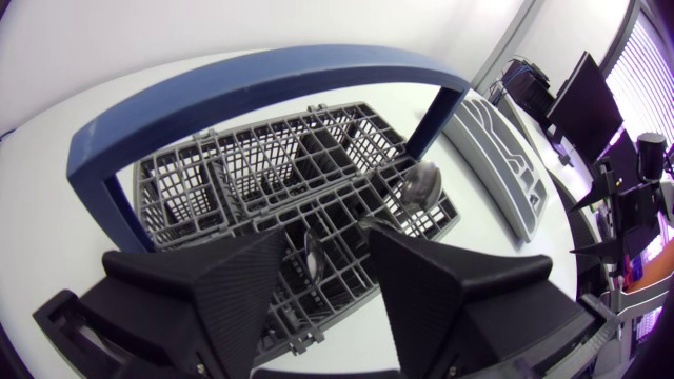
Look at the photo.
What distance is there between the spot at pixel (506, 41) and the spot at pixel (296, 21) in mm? 745 mm
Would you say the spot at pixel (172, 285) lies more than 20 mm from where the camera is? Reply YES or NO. YES
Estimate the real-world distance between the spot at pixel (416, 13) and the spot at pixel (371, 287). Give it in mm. 817 mm
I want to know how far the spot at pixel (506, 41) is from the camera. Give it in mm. 592 mm
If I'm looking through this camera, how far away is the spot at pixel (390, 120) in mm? 439 mm
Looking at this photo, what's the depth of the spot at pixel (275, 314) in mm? 104 mm
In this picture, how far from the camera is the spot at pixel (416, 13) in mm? 621 mm
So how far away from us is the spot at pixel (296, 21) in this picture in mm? 486 mm
